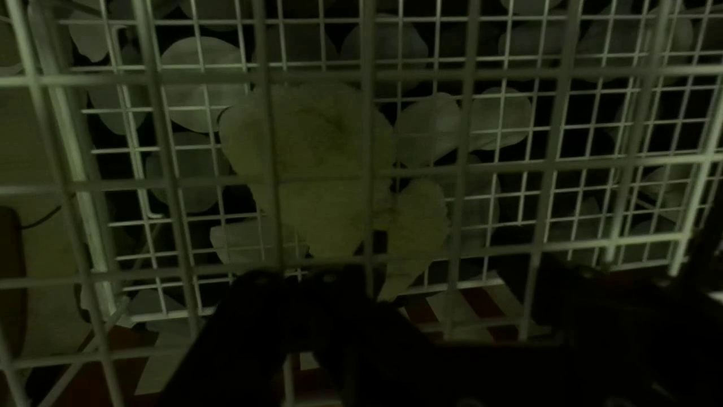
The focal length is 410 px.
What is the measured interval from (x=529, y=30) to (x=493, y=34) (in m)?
0.043

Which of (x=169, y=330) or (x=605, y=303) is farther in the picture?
(x=169, y=330)

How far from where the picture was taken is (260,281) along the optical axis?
0.118 meters

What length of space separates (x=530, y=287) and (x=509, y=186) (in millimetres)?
395

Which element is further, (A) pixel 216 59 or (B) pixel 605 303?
(A) pixel 216 59

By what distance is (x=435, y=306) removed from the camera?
599 mm

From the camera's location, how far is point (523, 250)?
0.162 meters

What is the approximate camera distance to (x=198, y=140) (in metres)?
0.454

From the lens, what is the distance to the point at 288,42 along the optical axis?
0.412m

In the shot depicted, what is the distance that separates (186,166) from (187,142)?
2.7 cm

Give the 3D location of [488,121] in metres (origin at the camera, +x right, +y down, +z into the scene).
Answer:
(0.149, -0.101, 0.500)

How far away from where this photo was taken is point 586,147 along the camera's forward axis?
1.699 ft

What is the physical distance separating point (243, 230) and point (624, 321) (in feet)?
1.436

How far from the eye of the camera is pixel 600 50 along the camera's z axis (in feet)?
1.578

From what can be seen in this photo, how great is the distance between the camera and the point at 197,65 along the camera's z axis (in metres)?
0.418

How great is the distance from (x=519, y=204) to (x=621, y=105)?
6.90 inches

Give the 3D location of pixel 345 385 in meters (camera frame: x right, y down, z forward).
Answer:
(-0.005, 0.045, 0.105)

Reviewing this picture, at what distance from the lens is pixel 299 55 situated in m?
0.420

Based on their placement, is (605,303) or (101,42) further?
(101,42)

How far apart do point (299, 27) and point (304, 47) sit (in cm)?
1.9

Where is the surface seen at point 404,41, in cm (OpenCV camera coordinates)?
(4.2, -17.3, 43.7)
